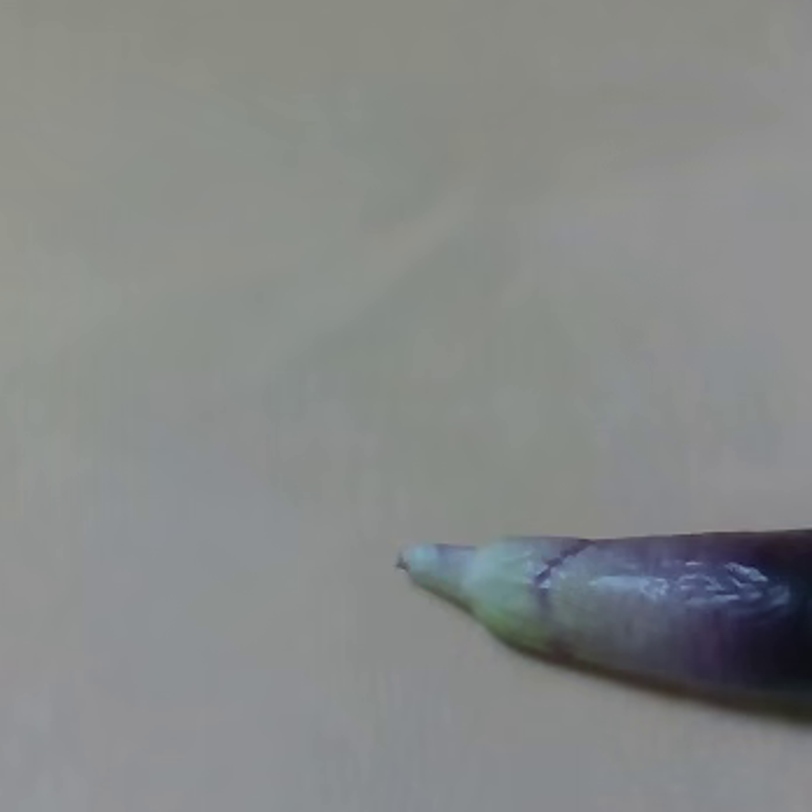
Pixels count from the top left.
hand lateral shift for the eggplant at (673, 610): right 7.3 cm
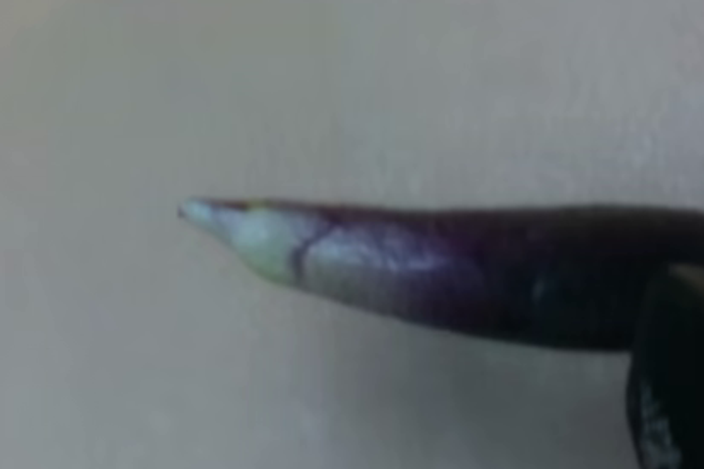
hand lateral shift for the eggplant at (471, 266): right 5.8 cm
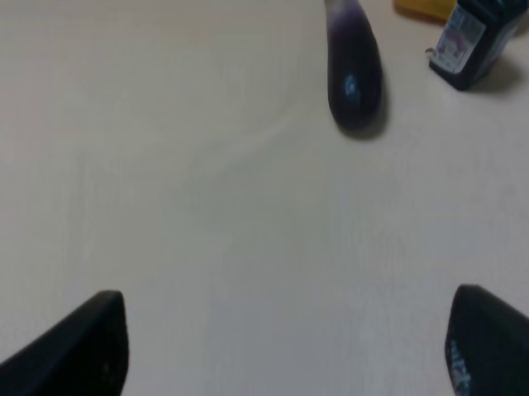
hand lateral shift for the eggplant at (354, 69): right 5.7 cm
